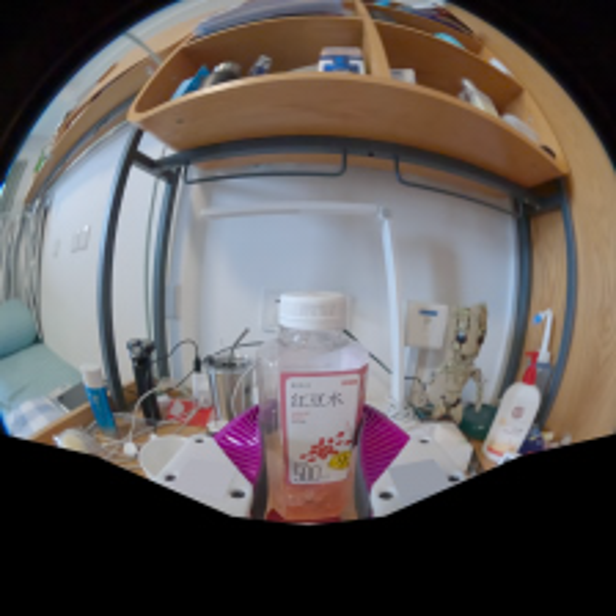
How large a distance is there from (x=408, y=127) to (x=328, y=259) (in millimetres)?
286

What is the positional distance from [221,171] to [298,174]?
23.4cm

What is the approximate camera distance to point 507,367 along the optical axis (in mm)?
420

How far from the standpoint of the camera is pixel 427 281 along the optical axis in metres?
0.443

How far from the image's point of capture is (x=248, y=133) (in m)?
0.308

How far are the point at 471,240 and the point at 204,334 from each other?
625 millimetres

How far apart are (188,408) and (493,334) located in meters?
0.687

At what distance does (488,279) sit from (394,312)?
27.7 centimetres

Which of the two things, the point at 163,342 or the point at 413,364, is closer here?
the point at 413,364

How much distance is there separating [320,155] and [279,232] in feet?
0.566

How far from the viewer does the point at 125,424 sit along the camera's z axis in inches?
10.95

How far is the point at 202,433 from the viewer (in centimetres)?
33.8

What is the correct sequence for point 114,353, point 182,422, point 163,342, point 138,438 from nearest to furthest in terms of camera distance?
point 138,438, point 114,353, point 182,422, point 163,342

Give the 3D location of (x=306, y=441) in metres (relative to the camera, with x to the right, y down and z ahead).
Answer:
(-0.001, 0.064, 0.102)

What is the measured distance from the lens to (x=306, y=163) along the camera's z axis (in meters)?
0.418

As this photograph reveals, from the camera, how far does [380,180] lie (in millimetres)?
429

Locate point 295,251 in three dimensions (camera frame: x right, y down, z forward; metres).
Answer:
(-0.026, -0.108, 0.459)

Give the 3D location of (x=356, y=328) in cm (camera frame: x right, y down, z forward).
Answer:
(9.2, 4.2, 46.2)

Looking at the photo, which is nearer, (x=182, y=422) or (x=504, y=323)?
(x=182, y=422)

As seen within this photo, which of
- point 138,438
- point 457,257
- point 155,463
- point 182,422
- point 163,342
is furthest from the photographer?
point 163,342

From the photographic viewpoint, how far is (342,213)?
36.9cm

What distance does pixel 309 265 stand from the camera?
0.459m

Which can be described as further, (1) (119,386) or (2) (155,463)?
(1) (119,386)
